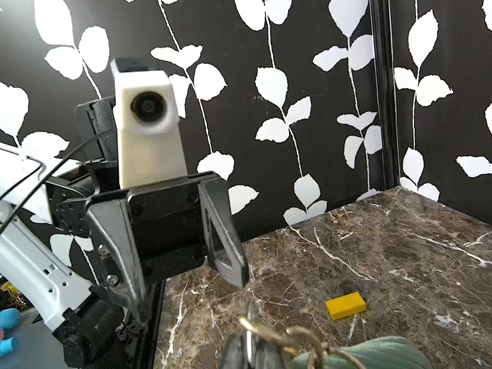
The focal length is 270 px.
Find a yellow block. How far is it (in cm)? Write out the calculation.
Pixel: (346, 305)
Endpoints: (328, 311), (363, 300)
Size in the image = sqrt((363 - 328)**2 + (311 - 300)**2) = 37 px
Actual size ~ 6.2 cm
Depth = focal length * actual size / size in the image = 270 * 6.2 / 37 = 45.2 cm
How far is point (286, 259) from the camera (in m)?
0.62
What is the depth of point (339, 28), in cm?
67.1
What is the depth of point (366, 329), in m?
0.42
